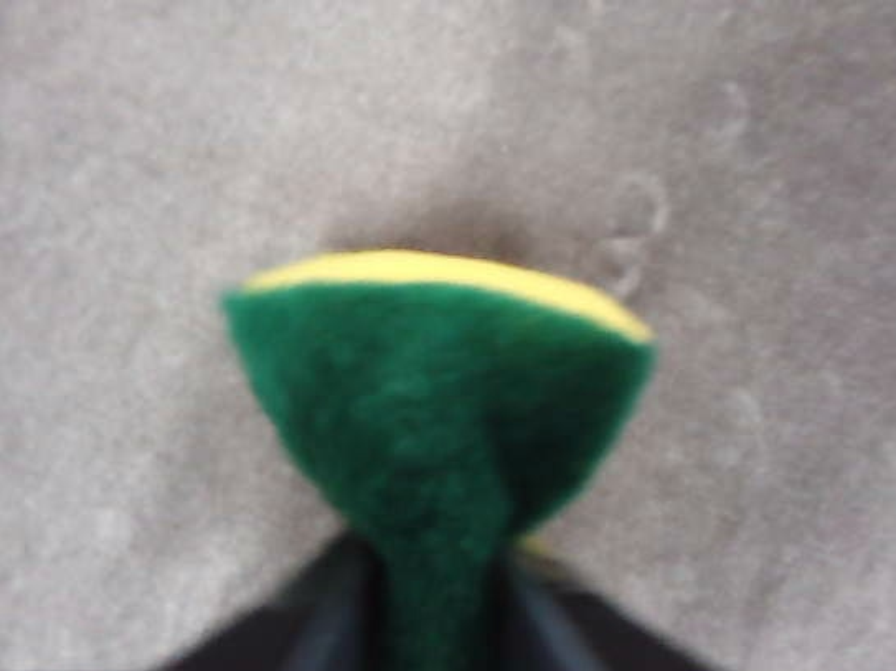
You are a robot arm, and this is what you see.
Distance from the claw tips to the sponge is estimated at 3 cm.
